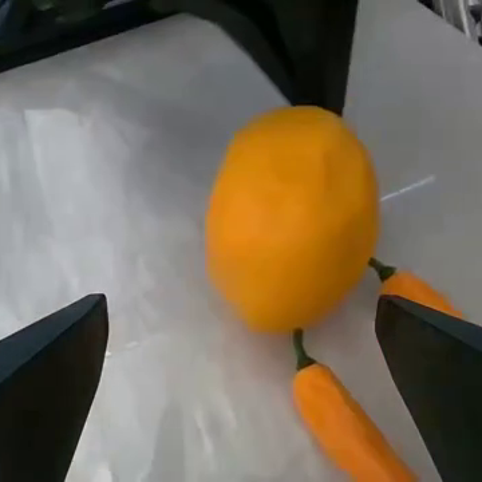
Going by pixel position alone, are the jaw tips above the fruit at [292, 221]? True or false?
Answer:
False.
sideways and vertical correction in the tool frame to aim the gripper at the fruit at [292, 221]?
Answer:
You'd move 1.2 cm right and 2.1 cm up.
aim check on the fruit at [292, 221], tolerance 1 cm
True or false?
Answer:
False.
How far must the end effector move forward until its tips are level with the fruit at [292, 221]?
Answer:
1.6 cm in the pointing direction.
